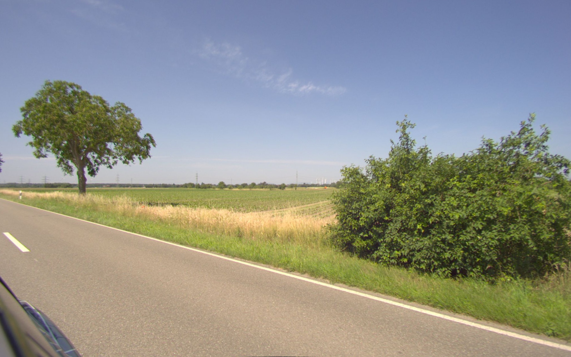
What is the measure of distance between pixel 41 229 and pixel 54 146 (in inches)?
848

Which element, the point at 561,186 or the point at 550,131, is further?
the point at 550,131

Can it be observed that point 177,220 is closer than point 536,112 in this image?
No

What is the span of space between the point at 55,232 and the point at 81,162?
2032cm

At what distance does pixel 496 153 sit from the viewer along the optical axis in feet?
18.2

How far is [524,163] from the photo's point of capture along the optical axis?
5.13m

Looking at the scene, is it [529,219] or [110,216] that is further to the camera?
[110,216]

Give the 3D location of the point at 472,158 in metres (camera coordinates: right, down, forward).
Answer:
(3.56, -0.35, 5.54)

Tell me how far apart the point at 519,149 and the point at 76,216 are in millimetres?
17348

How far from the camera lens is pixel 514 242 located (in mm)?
4559

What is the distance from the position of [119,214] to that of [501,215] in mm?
15662

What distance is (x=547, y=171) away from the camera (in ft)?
15.9

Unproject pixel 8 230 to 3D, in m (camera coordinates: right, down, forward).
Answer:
(-9.25, 1.73, 10.07)

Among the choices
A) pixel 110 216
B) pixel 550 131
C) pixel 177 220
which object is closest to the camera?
pixel 550 131

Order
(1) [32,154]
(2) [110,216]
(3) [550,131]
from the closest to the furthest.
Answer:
(3) [550,131] → (2) [110,216] → (1) [32,154]

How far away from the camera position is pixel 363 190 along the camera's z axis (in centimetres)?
671

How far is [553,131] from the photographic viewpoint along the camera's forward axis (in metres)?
5.11

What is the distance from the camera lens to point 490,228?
4744 millimetres

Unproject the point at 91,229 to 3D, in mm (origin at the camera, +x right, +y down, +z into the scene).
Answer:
(-6754, 1799, 10588)

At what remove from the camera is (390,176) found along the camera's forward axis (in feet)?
20.6

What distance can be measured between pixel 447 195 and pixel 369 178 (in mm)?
1510

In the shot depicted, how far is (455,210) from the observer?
4.78 metres

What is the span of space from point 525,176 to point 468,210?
3.46 feet
